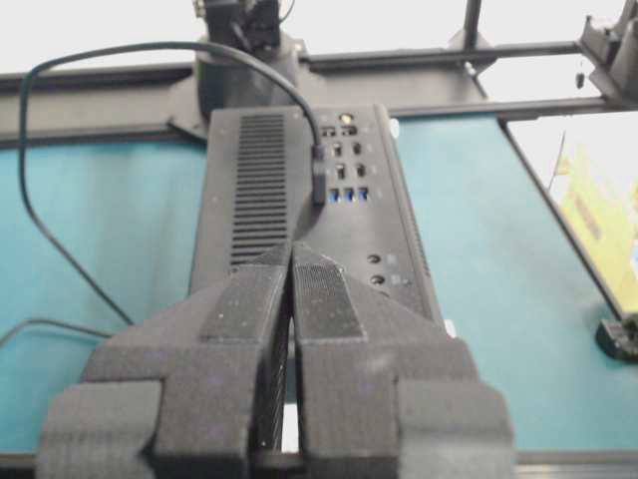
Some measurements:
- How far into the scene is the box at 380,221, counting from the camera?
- roughly 13.0in
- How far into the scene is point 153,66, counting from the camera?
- roughly 34.8in
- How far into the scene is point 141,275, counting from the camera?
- roughly 22.7in
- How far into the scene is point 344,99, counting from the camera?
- roughly 33.2in
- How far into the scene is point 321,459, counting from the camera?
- roughly 2.8in
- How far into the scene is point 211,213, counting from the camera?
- roughly 13.3in
